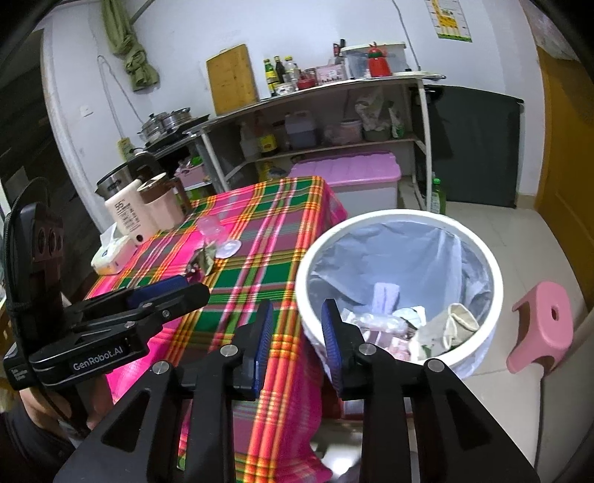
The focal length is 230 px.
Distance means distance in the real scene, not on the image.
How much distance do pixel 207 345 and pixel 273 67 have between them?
137.5cm

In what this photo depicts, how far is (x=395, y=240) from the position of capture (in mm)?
324

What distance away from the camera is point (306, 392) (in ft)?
0.690

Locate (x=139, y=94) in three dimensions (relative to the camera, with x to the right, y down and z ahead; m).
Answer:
(-1.195, -1.189, 1.133)

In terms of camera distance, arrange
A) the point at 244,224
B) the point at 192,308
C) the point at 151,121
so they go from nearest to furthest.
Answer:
1. the point at 192,308
2. the point at 244,224
3. the point at 151,121

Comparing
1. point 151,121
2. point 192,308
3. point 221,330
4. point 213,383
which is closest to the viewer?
point 213,383

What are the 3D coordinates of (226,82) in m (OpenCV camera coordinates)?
(-0.420, -1.031, 1.081)

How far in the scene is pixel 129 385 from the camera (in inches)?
7.71

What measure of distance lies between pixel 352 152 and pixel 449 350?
1.193 meters

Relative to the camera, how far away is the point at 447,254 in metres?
0.273

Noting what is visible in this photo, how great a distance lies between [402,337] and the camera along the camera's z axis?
235mm

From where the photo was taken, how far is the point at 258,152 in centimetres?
126.3

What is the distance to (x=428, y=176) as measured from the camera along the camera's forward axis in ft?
2.691

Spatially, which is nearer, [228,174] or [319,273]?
[319,273]

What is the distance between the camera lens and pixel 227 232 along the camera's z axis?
1.374 feet

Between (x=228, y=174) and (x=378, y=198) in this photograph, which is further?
(x=228, y=174)

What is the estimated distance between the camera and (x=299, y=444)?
17.1 cm

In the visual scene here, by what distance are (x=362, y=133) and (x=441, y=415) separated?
1253mm

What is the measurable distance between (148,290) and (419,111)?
126.6 cm

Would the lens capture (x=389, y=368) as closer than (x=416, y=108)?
Yes

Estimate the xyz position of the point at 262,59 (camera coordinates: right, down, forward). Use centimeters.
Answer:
(-19.3, -112.3, 98.8)

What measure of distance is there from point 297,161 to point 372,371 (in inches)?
53.38

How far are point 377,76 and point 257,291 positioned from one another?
0.859 m
